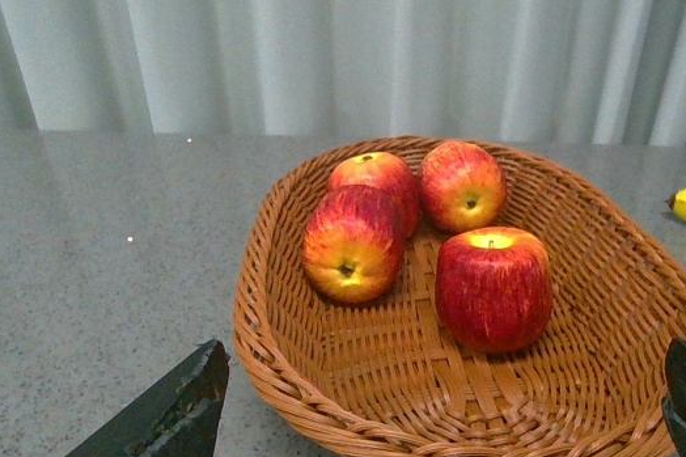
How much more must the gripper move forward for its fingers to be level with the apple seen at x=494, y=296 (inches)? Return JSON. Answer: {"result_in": 5.5}
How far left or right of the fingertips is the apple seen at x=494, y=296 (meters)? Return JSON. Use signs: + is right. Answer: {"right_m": 0.044}
